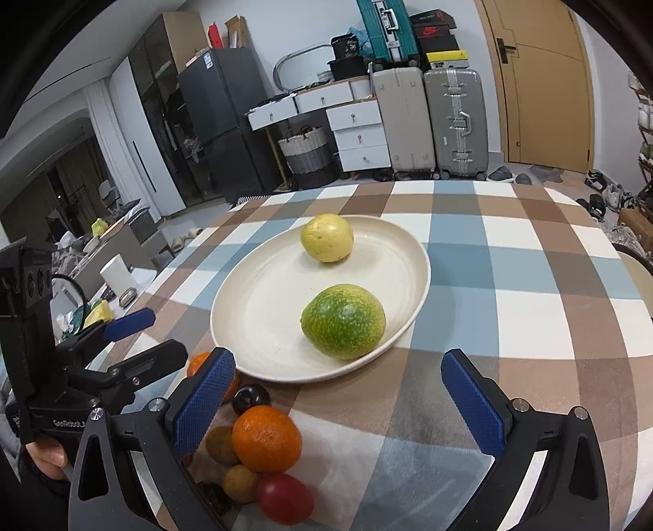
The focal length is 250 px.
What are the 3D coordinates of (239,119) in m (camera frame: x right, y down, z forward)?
(-0.801, -1.320, 1.611)

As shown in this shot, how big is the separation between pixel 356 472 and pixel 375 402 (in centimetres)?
5.0

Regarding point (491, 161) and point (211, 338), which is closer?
point (211, 338)

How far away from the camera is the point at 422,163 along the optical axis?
149.5cm

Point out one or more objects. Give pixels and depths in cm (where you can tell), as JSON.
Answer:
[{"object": "cream plate", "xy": [261, 311], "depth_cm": 24.1}, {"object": "red fruit", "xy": [285, 498]}]

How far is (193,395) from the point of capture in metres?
0.072

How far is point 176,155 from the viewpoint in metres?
2.168

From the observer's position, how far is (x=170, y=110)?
5.740ft

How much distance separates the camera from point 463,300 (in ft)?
0.633

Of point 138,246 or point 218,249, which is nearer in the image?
point 218,249

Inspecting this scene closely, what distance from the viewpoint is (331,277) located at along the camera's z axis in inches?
9.98

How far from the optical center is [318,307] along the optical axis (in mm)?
158

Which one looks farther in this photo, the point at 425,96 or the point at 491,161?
the point at 491,161

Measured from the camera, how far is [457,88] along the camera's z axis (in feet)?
3.321

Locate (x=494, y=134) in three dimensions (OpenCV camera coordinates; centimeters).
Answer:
(126.9, -119.8, 148.4)

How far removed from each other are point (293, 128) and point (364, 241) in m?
2.010

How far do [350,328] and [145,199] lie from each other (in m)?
3.897

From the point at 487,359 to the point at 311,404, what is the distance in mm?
129
